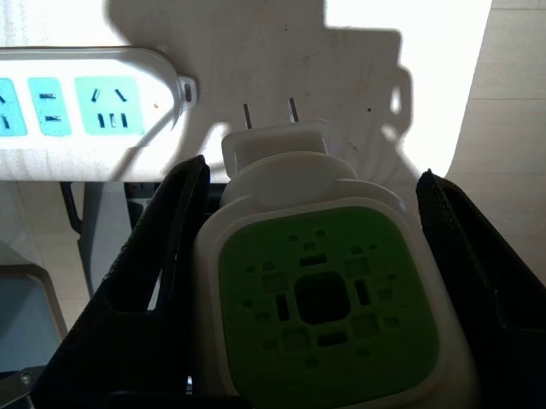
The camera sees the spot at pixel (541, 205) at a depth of 1.20m.
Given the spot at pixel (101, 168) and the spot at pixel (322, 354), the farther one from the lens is the spot at pixel (101, 168).
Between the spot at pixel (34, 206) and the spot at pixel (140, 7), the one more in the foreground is the spot at pixel (140, 7).
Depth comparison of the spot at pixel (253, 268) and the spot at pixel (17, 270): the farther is the spot at pixel (17, 270).
